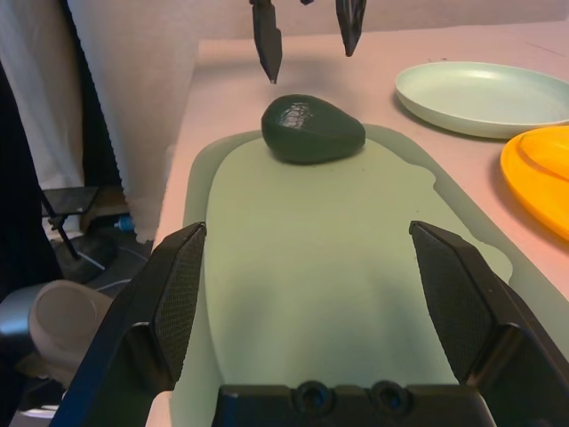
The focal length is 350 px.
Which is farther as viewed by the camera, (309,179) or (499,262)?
(309,179)

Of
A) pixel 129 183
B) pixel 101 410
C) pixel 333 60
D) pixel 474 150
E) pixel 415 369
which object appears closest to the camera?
pixel 101 410

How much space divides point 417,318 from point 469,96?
32.8 centimetres

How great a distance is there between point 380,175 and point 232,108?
0.204 m

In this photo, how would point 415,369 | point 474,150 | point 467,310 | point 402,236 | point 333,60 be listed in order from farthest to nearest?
point 333,60 → point 474,150 → point 402,236 → point 415,369 → point 467,310

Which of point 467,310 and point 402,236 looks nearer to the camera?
point 467,310

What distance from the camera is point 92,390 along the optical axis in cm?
6.4

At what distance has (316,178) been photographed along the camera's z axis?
29.1 centimetres

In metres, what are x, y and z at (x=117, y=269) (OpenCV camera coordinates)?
(-0.548, 0.190, 1.179)

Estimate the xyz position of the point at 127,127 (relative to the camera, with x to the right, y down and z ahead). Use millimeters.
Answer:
(-439, -246, 1004)

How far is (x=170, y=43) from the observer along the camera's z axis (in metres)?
0.862

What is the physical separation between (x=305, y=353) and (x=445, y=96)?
0.363 metres

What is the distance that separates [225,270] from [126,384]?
5.62 inches

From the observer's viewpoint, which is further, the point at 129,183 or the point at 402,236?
the point at 129,183

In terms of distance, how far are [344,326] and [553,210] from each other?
176 millimetres

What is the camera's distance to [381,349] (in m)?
0.175

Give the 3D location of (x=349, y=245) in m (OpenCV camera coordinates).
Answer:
(0.046, 0.022, 0.231)

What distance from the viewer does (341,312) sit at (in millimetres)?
192

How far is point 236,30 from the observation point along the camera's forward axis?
33.24 inches

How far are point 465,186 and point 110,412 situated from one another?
0.930ft

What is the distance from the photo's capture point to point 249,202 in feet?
0.880

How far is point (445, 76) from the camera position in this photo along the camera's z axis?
45.0cm

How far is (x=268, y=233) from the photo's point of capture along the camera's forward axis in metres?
0.241
